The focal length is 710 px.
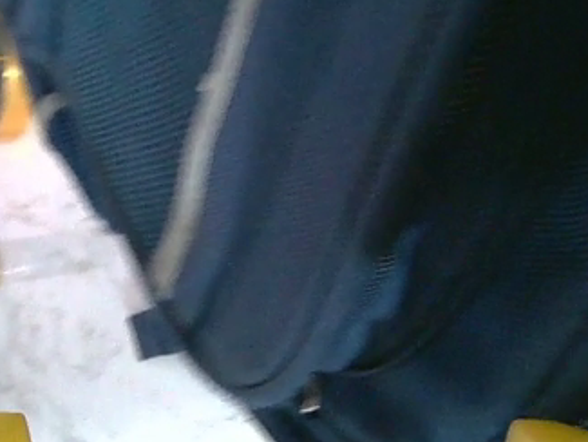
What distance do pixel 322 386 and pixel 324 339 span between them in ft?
0.095

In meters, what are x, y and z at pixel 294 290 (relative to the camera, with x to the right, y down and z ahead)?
(0.000, 0.012, 0.129)

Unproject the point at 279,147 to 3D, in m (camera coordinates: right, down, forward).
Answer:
(-0.003, -0.013, 0.128)

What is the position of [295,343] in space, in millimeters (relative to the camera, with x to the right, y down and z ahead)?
(0, 22, 131)

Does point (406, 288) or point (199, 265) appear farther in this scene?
point (199, 265)

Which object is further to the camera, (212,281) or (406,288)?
(212,281)

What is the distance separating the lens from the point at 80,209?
427 millimetres

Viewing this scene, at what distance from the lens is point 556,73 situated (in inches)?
3.92

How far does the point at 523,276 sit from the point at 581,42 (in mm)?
35

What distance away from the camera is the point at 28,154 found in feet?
1.599

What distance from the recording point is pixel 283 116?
12.6 cm

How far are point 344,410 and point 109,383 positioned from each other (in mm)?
314

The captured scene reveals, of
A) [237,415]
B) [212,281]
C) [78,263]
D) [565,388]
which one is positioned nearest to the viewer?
[565,388]

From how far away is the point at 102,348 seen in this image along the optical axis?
0.431m

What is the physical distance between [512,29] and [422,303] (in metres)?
0.048

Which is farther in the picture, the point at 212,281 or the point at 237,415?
the point at 237,415

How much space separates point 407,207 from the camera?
4.42 inches

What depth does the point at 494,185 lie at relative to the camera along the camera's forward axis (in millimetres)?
109

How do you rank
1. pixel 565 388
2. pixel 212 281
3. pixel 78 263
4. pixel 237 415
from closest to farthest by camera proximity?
1. pixel 565 388
2. pixel 212 281
3. pixel 237 415
4. pixel 78 263

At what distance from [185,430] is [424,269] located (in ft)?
0.903

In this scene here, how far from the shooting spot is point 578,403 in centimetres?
10.3

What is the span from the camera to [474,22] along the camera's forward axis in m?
0.096
